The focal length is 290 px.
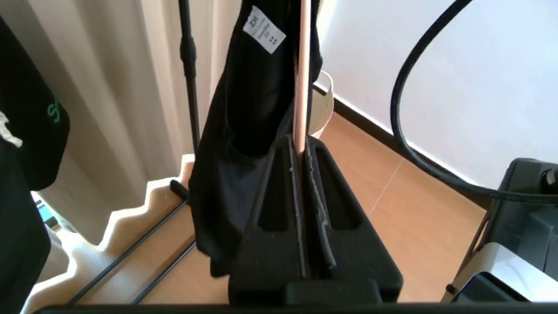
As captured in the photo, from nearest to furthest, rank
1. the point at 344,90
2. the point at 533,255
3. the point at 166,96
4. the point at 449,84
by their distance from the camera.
1. the point at 533,255
2. the point at 166,96
3. the point at 449,84
4. the point at 344,90

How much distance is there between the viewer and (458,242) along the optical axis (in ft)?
4.304

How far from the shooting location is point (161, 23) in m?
0.740

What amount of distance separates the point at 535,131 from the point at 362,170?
70.8 cm

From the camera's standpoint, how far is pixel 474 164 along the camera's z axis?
4.422ft

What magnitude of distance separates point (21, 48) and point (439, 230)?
61.87 inches

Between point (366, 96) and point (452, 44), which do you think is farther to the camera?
point (366, 96)

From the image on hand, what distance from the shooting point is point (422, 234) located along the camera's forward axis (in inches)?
51.75

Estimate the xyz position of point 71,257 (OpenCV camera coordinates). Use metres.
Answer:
(-0.741, 0.369, 1.024)

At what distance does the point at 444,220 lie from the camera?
1.375 m

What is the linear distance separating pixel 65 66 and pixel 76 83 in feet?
0.164

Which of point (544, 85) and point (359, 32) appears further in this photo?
point (359, 32)

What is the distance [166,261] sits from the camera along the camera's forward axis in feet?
3.538

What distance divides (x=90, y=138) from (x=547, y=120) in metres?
1.562

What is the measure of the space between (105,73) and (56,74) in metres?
0.135

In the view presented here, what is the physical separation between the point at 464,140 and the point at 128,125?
1.403m

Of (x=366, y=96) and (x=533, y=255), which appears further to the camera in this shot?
(x=366, y=96)

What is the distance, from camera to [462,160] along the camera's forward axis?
4.500 feet

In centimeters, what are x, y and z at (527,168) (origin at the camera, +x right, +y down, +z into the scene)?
(40.3, 2.0, 45.0)

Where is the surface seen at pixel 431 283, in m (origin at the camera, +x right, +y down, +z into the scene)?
(0.655, 0.534, 1.183)

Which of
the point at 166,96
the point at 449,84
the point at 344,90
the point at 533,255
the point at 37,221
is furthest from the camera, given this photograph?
the point at 344,90

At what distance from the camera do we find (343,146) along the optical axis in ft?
5.127

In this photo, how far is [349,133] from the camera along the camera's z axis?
1626 mm
